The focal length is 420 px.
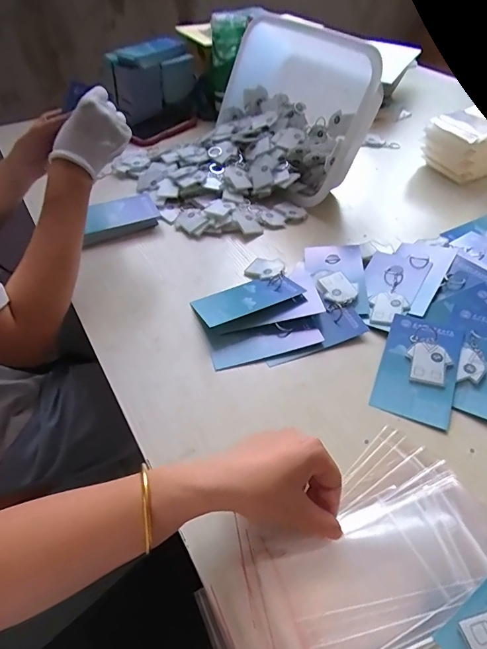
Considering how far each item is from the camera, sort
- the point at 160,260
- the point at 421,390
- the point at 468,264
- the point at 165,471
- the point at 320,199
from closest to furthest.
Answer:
1. the point at 165,471
2. the point at 421,390
3. the point at 468,264
4. the point at 160,260
5. the point at 320,199

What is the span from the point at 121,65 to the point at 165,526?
3.399ft

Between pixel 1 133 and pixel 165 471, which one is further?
pixel 1 133

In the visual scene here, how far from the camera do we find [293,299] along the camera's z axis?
533 millimetres

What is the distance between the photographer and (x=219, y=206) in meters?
0.714

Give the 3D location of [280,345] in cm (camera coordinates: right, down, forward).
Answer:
(4.4, 2.6, 50.5)

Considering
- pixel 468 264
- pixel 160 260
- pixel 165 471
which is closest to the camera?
pixel 165 471

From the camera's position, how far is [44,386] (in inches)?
26.48

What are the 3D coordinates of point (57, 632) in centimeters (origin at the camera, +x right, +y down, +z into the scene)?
(-22.3, 37.0, 50.5)

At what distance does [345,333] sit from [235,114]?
62.0 centimetres

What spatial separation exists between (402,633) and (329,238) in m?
0.545

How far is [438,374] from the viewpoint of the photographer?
46.4cm

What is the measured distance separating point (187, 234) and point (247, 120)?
34.5 centimetres

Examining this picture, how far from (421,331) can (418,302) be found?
55 mm

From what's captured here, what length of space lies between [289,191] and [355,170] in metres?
0.221

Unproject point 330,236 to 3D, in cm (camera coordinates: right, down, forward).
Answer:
(14.6, -14.7, 70.6)

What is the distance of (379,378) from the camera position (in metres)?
0.474

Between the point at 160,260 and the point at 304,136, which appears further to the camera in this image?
the point at 304,136

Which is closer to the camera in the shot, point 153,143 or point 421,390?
point 421,390

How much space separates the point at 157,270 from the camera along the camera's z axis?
2.049 feet

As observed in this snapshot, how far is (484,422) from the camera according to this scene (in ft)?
1.421

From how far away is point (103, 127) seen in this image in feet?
1.795

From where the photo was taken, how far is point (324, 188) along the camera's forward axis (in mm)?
718
